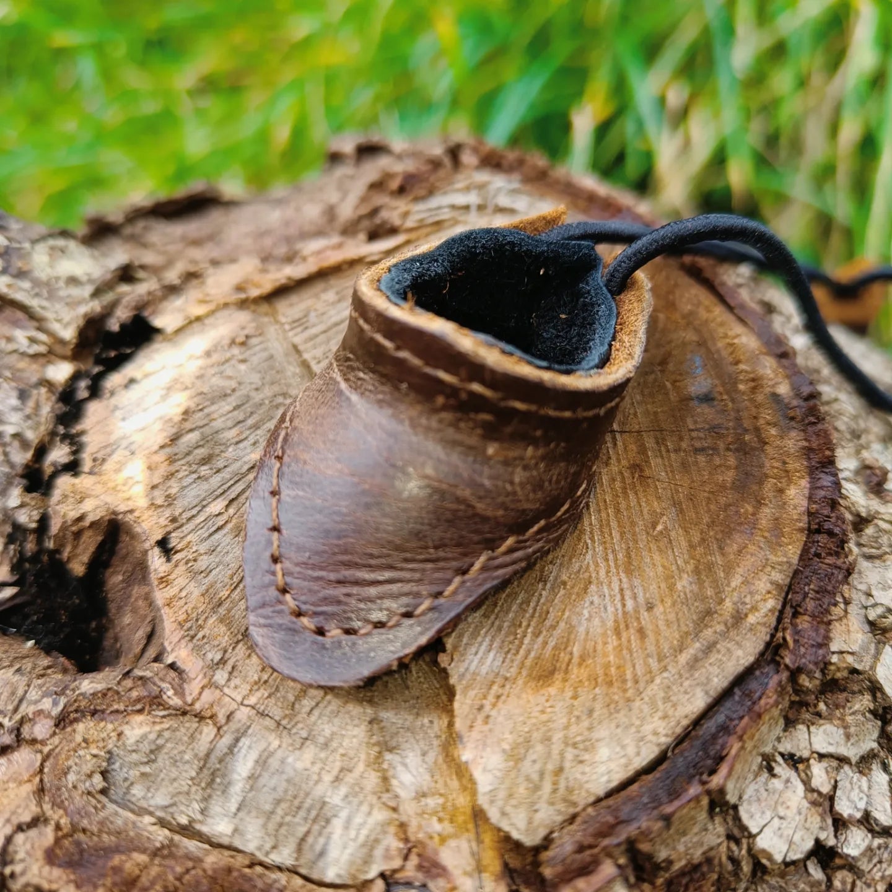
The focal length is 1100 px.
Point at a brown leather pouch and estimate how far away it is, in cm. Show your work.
Pixel: (423, 470)
Endpoints: (262, 656), (598, 259)
Size in pixels = sqrt((598 - 262)^2 + (656 - 259)^2) = 520 px
Physical size: about 6.0 cm
Distance = focal length * physical size / size in pixels = 1100 * 6.0 / 520 = 12.7 cm
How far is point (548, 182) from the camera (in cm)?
18.0
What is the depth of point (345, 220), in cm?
17.5
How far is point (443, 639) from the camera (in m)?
0.130
